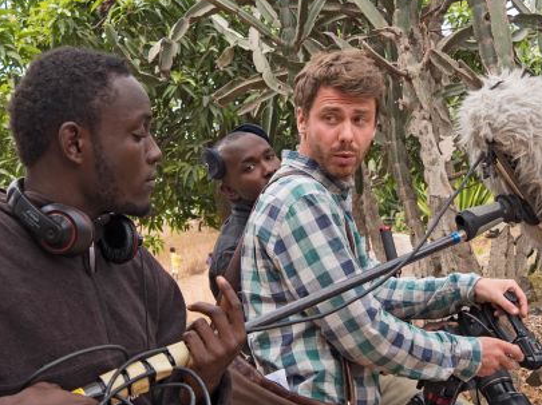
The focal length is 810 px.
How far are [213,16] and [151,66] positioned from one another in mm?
1171

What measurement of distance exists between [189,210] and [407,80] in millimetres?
5734

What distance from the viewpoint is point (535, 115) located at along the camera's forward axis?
2.24m

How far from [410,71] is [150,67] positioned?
11.7ft

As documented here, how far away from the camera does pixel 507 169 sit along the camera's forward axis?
224cm

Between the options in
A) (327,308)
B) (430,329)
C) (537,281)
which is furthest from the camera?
(537,281)

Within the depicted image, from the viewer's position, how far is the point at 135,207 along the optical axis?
5.16ft

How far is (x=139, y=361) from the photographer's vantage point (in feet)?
4.72

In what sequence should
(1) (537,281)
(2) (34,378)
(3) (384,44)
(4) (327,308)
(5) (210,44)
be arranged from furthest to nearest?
1. (1) (537,281)
2. (5) (210,44)
3. (3) (384,44)
4. (4) (327,308)
5. (2) (34,378)

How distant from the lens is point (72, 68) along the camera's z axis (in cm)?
157

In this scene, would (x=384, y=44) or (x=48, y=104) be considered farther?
(x=384, y=44)

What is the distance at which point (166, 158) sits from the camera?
7.94 metres

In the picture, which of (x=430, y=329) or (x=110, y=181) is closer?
(x=110, y=181)

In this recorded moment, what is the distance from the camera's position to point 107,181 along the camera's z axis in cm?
155

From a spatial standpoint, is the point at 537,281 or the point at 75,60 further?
the point at 537,281

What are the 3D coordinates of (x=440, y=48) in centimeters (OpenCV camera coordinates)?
(81, -73, 387)

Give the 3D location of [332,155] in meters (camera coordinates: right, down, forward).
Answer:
(0.18, -0.14, 2.37)

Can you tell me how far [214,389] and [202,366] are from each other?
168mm

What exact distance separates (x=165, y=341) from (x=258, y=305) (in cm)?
62

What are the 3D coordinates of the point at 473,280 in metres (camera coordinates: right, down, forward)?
(0.58, 0.22, 2.35)

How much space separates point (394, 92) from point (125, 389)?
303 centimetres

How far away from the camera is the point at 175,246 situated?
56.6 feet

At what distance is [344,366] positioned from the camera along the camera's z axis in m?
2.30
